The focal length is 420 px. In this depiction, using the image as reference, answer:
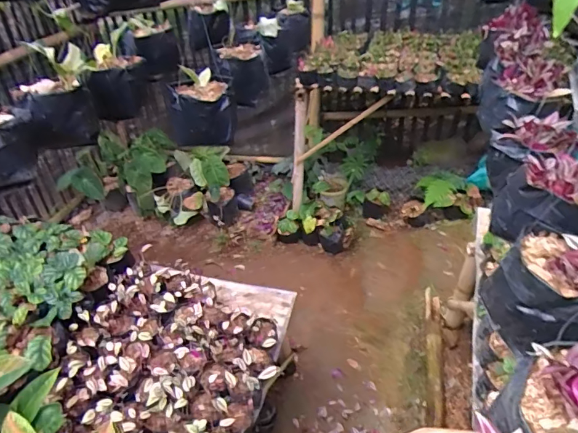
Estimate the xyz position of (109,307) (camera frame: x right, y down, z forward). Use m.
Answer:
(-0.737, 0.374, 1.702)

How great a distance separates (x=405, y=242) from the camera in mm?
2727

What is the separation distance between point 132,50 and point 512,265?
1.068 meters

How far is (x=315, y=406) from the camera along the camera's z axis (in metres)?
2.079

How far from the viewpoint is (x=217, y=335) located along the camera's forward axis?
161.1 cm

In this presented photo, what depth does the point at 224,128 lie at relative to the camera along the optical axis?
96.2 centimetres

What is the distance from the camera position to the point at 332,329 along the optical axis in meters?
2.375

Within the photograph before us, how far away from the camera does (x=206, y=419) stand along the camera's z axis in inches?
53.70

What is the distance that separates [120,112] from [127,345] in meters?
0.931

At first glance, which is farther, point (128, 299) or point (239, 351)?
point (128, 299)

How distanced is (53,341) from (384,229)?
6.852ft

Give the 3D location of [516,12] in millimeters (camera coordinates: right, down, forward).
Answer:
(667, -599, 1259)

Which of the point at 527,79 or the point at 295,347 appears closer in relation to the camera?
the point at 527,79

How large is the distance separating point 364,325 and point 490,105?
4.857 feet

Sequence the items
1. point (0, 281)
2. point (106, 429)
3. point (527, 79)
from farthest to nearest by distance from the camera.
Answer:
point (0, 281)
point (106, 429)
point (527, 79)

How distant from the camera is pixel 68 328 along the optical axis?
5.246 ft

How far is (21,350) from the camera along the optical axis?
1482 mm

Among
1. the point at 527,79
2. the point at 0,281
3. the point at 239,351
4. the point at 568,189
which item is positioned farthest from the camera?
the point at 0,281

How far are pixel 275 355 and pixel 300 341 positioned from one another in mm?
859

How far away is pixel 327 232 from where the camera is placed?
2.933m

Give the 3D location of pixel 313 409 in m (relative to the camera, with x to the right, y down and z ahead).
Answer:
(0.114, 0.933, 2.074)

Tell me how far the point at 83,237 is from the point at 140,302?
0.464m

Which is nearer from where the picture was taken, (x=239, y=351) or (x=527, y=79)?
(x=527, y=79)
